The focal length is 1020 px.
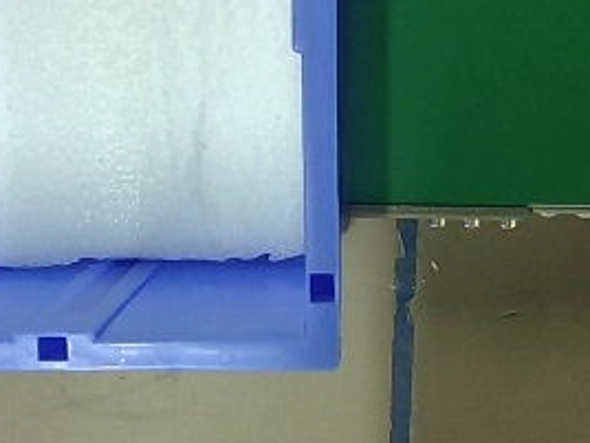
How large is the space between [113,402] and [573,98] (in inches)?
10.41

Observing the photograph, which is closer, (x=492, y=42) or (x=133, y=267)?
(x=492, y=42)

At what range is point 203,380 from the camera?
50.2 cm

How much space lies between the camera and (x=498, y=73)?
40.1cm

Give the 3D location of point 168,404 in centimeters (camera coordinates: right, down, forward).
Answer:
(-6.3, 9.1, 50.5)

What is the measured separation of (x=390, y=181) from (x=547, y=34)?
0.083 metres

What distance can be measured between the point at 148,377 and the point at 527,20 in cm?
24.8

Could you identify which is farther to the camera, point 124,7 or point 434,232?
point 434,232

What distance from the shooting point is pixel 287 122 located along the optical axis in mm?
445

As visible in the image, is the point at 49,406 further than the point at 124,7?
Yes

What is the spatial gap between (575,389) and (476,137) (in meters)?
0.159

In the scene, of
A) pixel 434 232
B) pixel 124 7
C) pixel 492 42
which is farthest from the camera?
pixel 434 232

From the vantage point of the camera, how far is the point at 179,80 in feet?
1.458

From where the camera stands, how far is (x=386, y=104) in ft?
1.325

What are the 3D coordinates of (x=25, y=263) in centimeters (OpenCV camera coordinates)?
(-12.2, 1.9, 46.0)

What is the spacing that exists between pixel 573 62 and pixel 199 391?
237mm

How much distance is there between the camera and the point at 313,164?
0.350 meters

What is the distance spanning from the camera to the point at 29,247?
0.459 metres

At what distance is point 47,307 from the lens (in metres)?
0.407

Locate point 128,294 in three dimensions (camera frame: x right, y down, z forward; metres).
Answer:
(-0.068, 0.030, 0.418)

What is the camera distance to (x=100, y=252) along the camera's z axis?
458 mm

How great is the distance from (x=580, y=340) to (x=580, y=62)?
0.500 ft

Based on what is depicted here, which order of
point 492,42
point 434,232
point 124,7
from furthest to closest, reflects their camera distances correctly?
point 434,232 → point 124,7 → point 492,42
